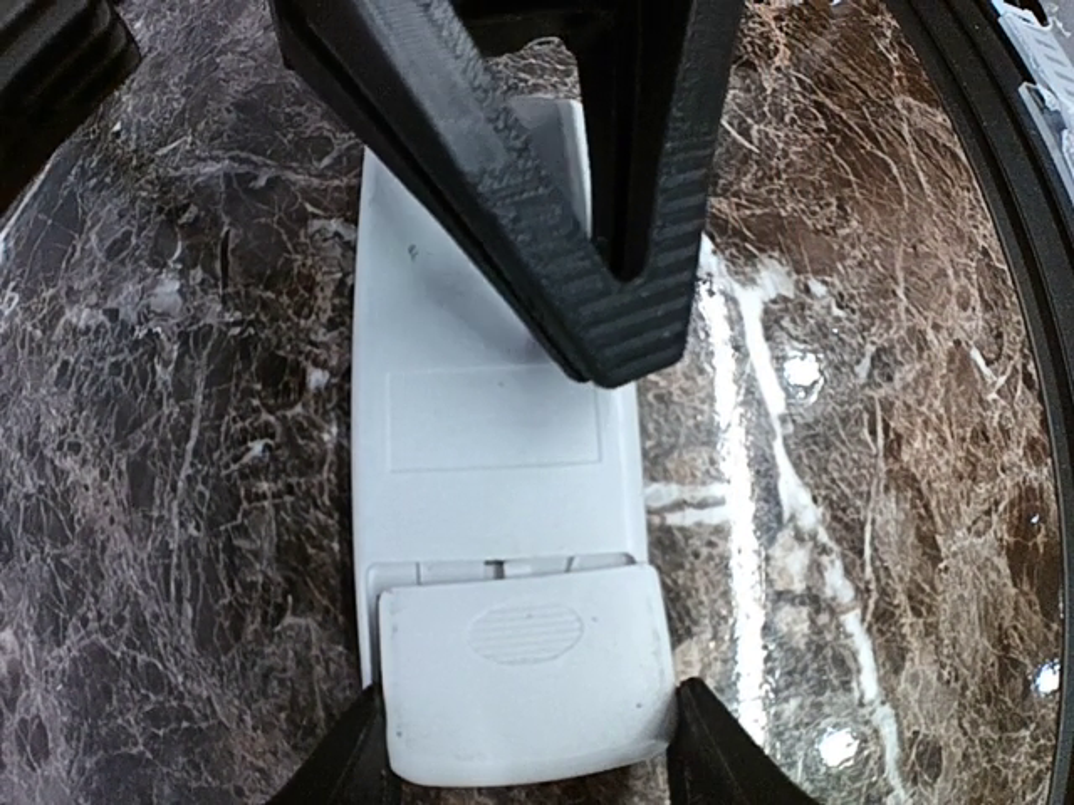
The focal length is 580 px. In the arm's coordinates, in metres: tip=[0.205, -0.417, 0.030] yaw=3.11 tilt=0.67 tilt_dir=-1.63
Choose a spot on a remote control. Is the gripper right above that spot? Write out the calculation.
Remote control: at (487, 420)
Spot straight below the gripper: (536, 709)
Offset right in the picture ≈ -0.008 m
Offset up in the picture ≈ 0.053 m
Picture right, in the arm's axes = (cos(yaw), sin(yaw)) = (cos(3.11), sin(3.11)) = (-1.000, 0.032)
Picture up, in the arm's axes = (-sin(yaw), cos(yaw)) = (-0.032, -1.000)
Move = offset right × picture right + offset up × picture up = -0.008 × (-1.000, 0.032) + 0.053 × (-0.032, -1.000) = (0.006, -0.053) m
Target = tip + move = (0.205, -0.417) + (0.006, -0.053) = (0.211, -0.470) m
Distance to move = √(0.006² + (-0.053)²) = 0.053 m
Lined up (within 0.02 m)? 0.053 ≥ 0.02, so no
